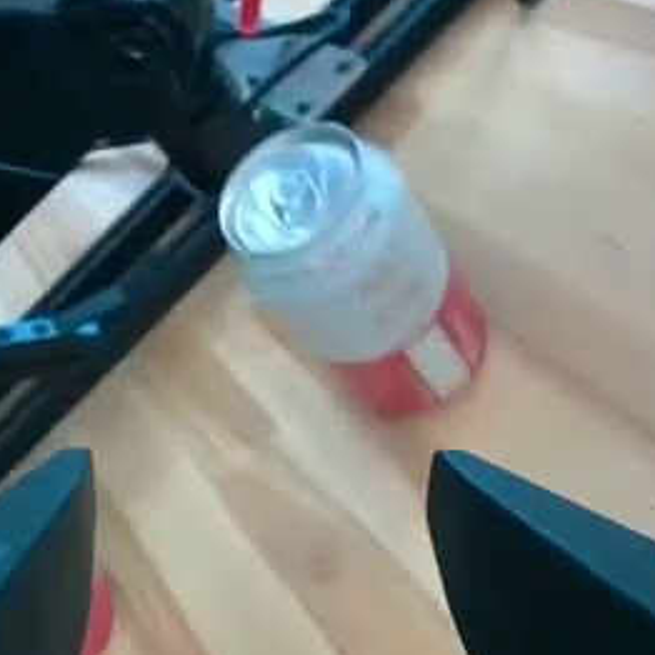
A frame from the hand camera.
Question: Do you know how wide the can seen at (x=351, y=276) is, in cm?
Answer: about 6.2 cm

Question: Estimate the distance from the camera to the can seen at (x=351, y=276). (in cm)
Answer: about 26.8 cm

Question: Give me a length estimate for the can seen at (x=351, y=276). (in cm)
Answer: about 12.6 cm

